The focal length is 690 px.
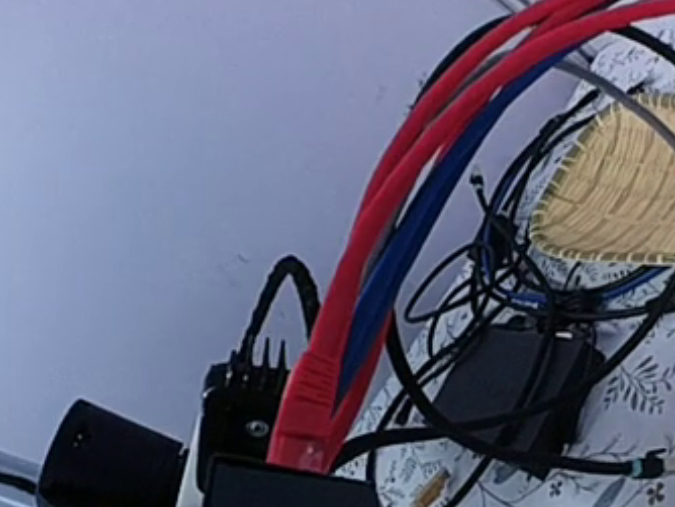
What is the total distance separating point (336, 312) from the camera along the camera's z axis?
0.15 meters

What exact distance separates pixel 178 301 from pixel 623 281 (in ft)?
1.58

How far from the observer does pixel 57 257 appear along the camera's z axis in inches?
28.50

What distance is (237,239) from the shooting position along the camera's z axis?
2.516 feet

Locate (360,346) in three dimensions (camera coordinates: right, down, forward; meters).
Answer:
(0.005, 0.021, 0.159)

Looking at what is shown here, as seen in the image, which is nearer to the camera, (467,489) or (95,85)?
(467,489)

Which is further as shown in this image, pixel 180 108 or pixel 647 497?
pixel 180 108

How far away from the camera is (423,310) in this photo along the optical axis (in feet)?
2.57

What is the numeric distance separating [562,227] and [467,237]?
23.4 centimetres

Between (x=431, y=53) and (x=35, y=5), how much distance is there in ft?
1.48

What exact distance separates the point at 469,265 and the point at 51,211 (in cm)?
46.3

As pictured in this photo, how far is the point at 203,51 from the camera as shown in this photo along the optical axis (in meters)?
0.73

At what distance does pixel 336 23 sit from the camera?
75.4 centimetres

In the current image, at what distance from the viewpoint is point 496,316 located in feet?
1.95

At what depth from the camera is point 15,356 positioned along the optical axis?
0.73m

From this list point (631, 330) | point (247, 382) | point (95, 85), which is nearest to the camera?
point (247, 382)

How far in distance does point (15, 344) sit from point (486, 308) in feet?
1.70

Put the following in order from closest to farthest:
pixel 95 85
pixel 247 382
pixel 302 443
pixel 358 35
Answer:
pixel 302 443 < pixel 247 382 < pixel 95 85 < pixel 358 35

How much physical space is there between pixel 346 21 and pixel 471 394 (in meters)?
0.45

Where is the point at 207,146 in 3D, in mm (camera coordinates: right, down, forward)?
(-142, -119, 744)

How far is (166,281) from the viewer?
755mm

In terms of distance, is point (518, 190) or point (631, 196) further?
point (518, 190)

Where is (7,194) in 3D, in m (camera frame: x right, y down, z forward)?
(-0.363, -0.072, 0.701)
